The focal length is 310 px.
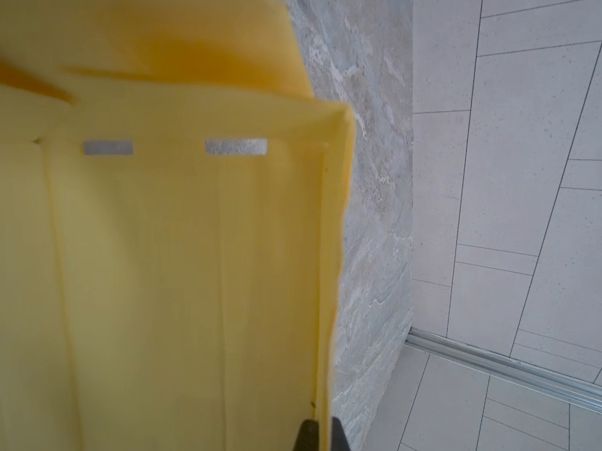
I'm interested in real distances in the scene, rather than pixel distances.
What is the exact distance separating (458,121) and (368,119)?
20.3cm

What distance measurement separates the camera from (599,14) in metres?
0.336

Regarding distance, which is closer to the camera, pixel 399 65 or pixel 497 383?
pixel 399 65

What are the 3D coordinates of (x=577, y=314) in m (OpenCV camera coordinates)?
(0.464, 0.140, 0.482)

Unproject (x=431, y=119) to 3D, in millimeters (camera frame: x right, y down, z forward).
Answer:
(195, -144, 471)

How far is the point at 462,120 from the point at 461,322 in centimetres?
39.0

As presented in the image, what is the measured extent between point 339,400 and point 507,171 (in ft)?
1.264

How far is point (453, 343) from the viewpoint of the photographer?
0.650 m

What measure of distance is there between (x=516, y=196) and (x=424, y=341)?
368 millimetres

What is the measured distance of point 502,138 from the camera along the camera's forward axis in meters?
0.432

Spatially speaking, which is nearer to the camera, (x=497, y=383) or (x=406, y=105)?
(x=406, y=105)

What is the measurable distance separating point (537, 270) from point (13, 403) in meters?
0.621

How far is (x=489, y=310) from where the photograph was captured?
22.46 inches

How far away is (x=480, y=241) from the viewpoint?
0.516 metres

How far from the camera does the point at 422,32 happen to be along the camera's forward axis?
1.400 ft

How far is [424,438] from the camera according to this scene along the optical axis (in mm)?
534

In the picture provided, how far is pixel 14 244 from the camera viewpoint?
0.095 m

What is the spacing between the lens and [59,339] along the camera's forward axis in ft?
0.343

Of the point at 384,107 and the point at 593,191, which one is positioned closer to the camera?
the point at 384,107

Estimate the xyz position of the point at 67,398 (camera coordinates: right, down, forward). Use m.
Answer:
(-0.083, 0.057, 0.107)

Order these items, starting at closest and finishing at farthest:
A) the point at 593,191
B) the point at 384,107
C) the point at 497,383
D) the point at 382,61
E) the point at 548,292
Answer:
the point at 382,61 → the point at 384,107 → the point at 593,191 → the point at 548,292 → the point at 497,383

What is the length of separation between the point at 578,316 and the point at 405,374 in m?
0.328

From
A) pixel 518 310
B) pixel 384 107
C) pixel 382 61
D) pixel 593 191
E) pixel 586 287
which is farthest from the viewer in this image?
pixel 518 310
